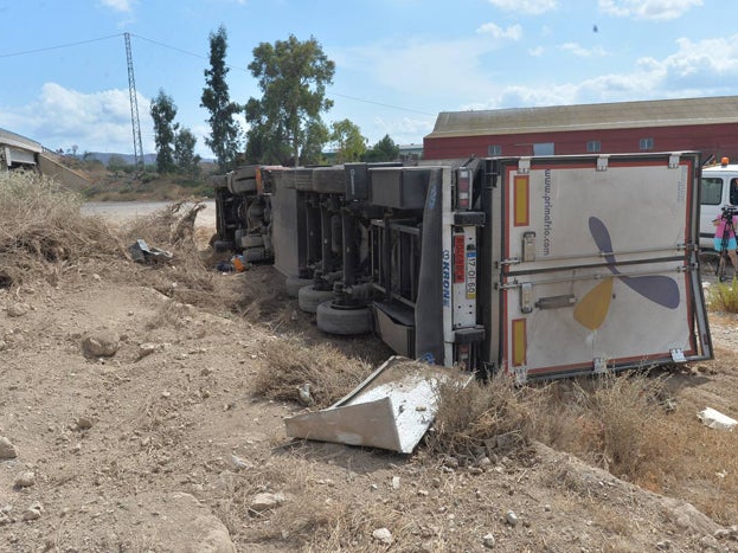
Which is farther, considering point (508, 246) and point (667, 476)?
point (508, 246)

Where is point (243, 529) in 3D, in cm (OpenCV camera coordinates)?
(-58, 117, 319)

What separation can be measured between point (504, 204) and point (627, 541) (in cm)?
301

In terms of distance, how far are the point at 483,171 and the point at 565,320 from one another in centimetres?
147

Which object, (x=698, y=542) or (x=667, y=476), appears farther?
(x=667, y=476)

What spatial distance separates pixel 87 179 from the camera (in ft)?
217

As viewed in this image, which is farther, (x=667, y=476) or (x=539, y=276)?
(x=539, y=276)

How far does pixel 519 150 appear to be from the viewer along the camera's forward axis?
4581cm

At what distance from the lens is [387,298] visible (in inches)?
278

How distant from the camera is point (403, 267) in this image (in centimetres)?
658

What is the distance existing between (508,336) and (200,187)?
1944 inches

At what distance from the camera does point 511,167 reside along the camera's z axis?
5.48 metres

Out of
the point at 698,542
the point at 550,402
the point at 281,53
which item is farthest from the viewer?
the point at 281,53

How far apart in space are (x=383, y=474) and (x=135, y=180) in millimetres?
63008

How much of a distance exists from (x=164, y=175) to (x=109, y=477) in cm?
6307

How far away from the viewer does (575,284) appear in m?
5.86

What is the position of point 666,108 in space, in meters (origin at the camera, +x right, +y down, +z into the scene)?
(19.66, -11.13, 45.91)

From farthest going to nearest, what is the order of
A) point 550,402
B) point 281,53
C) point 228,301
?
point 281,53
point 228,301
point 550,402

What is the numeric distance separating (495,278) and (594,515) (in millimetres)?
2548

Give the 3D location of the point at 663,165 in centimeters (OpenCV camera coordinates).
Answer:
(258, -97, 606)

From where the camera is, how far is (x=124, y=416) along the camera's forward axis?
185 inches

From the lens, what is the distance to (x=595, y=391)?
17.5ft

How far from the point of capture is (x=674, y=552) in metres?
3.00
